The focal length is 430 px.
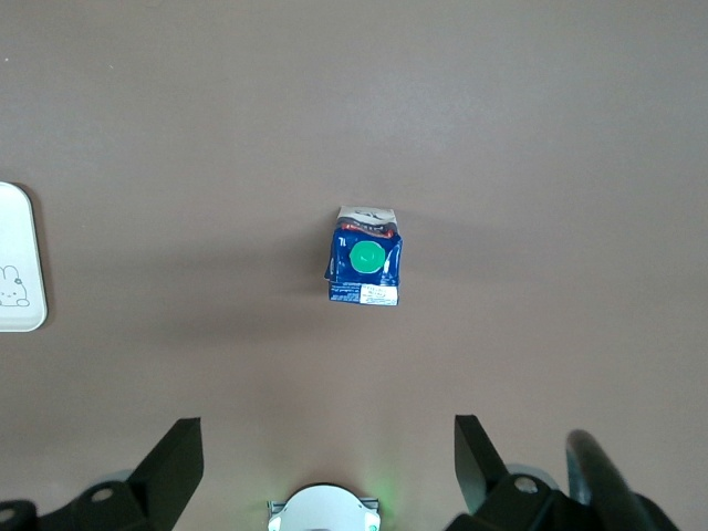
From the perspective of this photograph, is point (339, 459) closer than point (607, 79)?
No

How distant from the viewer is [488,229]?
62.4cm

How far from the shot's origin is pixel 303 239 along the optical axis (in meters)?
0.62

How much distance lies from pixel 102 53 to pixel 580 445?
68.5cm

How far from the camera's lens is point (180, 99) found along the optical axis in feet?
1.90

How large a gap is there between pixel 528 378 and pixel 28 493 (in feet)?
2.79

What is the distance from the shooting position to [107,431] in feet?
2.26

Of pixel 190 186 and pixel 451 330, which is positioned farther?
pixel 451 330

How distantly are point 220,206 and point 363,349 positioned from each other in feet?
0.99

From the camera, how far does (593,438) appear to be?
703 millimetres

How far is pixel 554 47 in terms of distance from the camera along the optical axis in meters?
0.57

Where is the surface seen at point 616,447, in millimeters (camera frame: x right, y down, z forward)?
(435, 301, 708)

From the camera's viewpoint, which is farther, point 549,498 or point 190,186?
point 190,186

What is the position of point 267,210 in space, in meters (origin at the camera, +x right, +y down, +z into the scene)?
(-0.128, -0.081, 0.614)

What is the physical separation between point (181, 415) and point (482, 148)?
0.62m

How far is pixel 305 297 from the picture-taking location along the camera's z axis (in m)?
0.64

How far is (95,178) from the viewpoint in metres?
0.60
